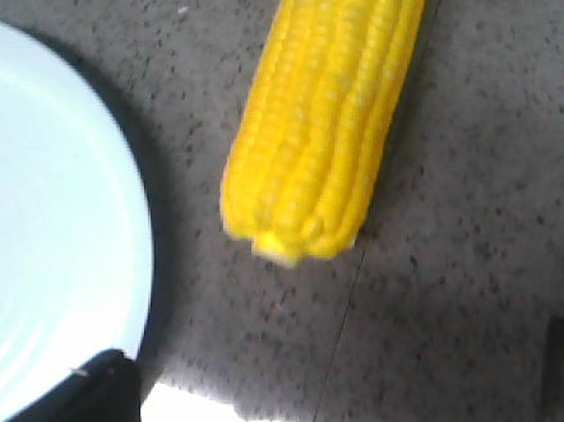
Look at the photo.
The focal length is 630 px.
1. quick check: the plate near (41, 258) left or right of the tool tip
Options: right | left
left
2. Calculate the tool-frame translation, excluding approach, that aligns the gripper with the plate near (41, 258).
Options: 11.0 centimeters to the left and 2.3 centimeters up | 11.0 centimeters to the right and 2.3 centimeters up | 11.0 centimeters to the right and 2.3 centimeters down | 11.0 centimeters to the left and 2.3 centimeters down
11.0 centimeters to the left and 2.3 centimeters down
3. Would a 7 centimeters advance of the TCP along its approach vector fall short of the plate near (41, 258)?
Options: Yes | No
Yes
